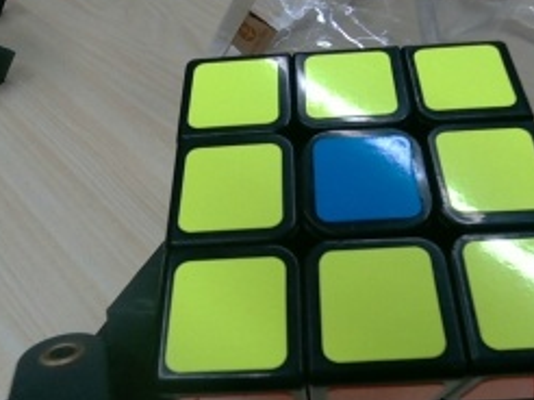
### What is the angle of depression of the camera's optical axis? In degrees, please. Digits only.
50

